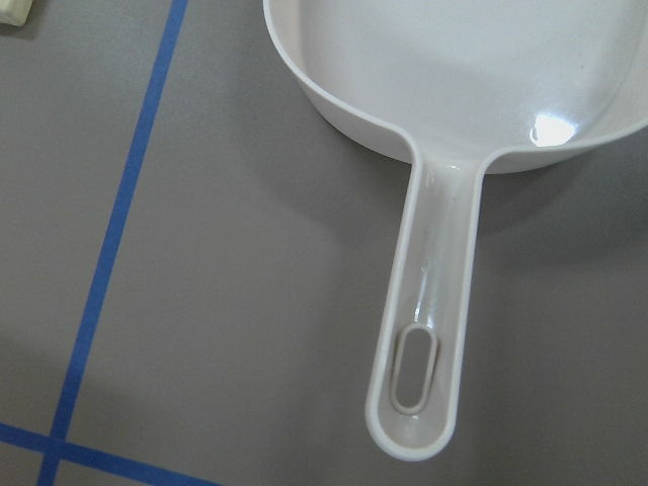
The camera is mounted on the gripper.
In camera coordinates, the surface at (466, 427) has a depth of 25 centimeters.
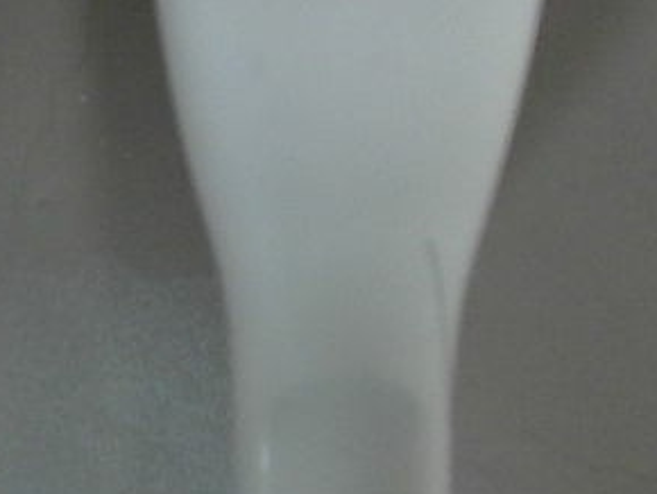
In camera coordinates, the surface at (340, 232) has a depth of 14 centimeters.
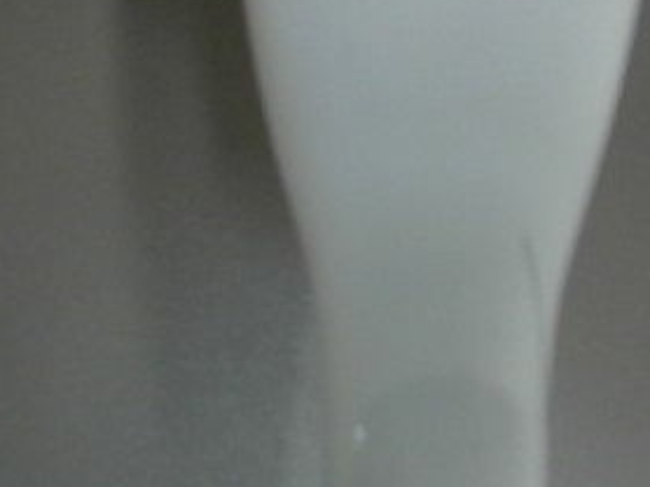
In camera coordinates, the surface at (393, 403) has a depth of 15 centimeters.
